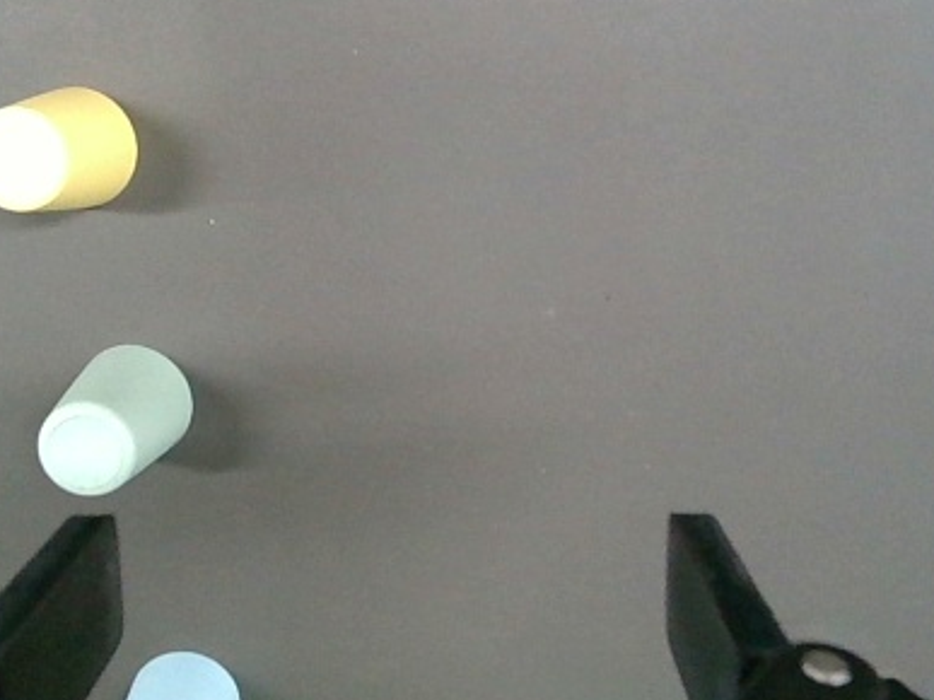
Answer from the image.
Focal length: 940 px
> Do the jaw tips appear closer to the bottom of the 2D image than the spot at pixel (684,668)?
No
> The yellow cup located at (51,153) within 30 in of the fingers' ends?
Yes
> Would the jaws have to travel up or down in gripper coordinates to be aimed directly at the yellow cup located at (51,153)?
Up
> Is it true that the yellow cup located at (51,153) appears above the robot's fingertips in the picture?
Yes
